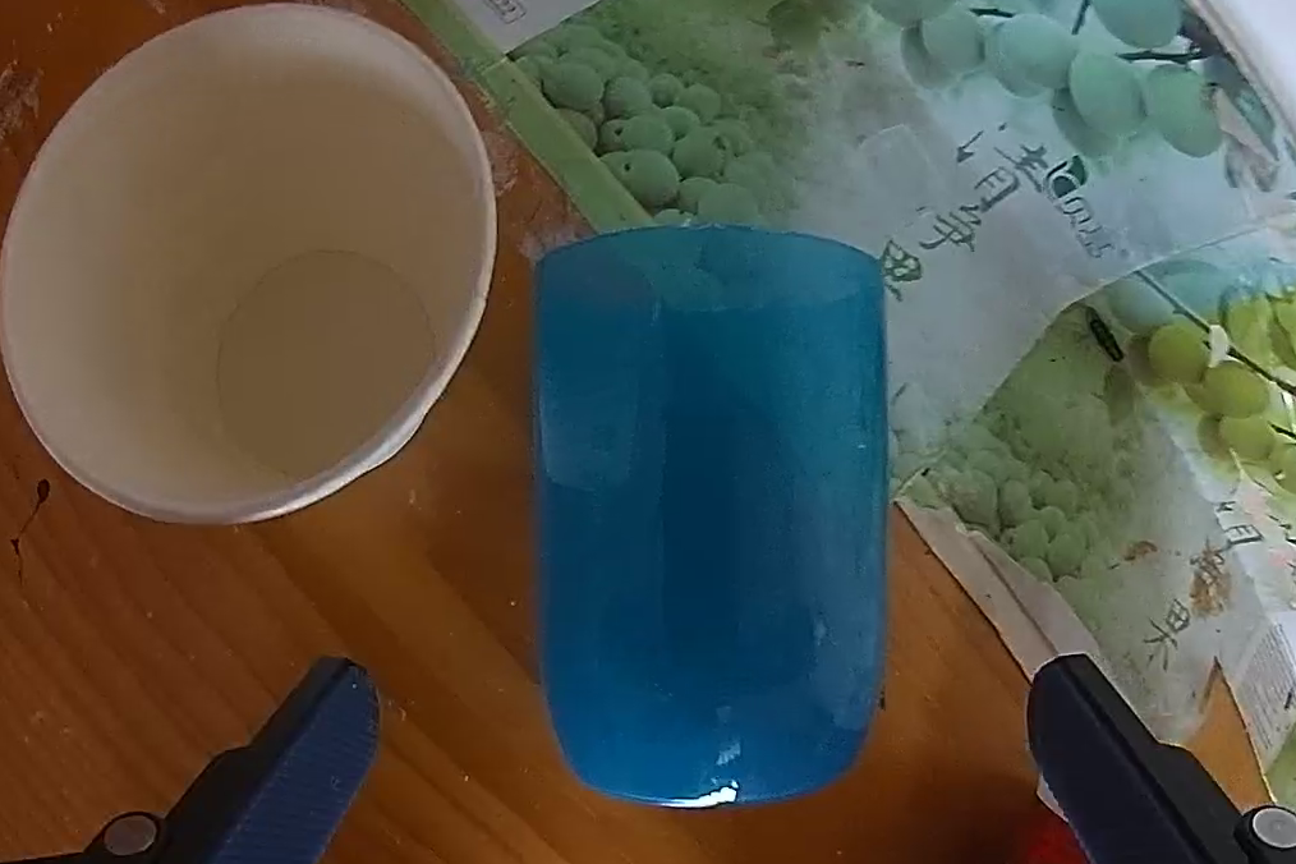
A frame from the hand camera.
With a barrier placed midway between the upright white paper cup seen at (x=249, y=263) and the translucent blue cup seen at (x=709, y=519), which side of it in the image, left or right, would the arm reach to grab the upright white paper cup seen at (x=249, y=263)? Left
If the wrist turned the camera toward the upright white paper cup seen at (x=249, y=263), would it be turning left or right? Left
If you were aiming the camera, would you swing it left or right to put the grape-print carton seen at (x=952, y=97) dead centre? Right
